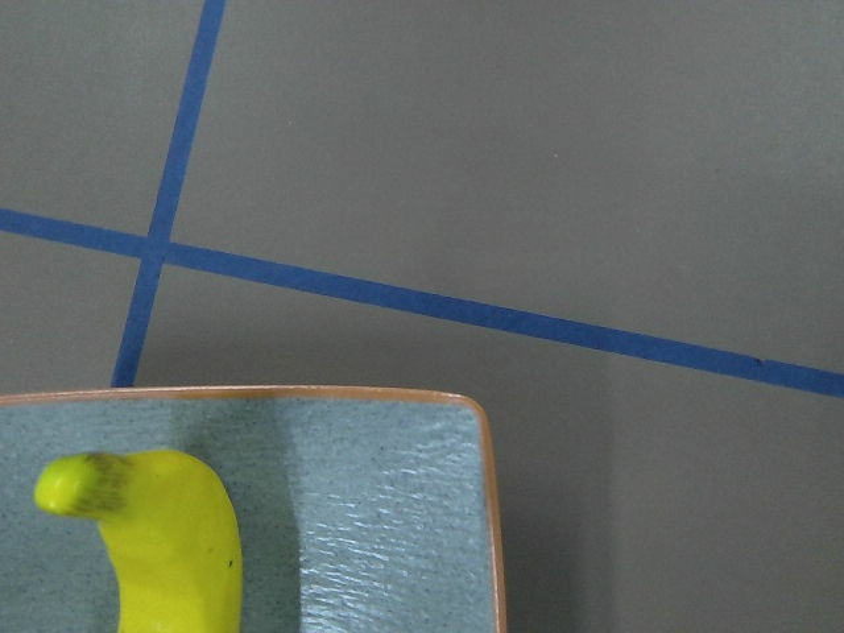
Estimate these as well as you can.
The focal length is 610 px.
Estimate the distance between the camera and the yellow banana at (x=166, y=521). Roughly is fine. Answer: Approx. 19 cm.
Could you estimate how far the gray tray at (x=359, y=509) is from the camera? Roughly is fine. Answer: Approx. 22 cm.
